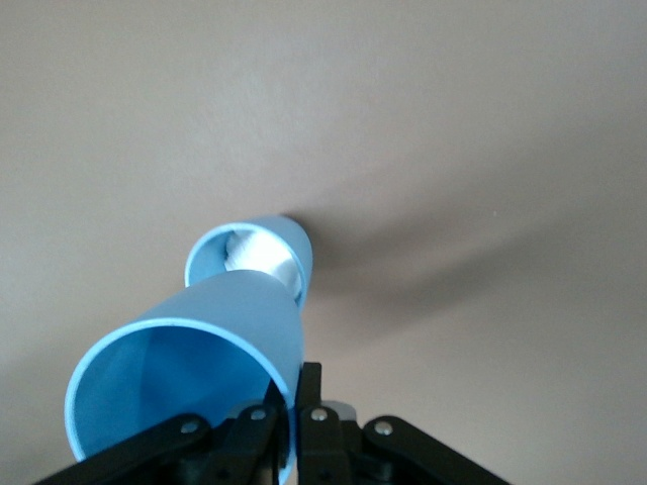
Q: How far are the surface at (x=306, y=383) and the surface at (x=321, y=467) from each other?
A: about 0.051 m
Q: How far are the surface at (x=632, y=68) and the surface at (x=327, y=177) from each other?
A: about 0.243 m
Q: How far are the surface at (x=374, y=414) and the surface at (x=500, y=297) from each other?
A: about 0.163 m
Q: How far from the camera would you say the surface at (x=327, y=177) is?
A: about 0.331 m
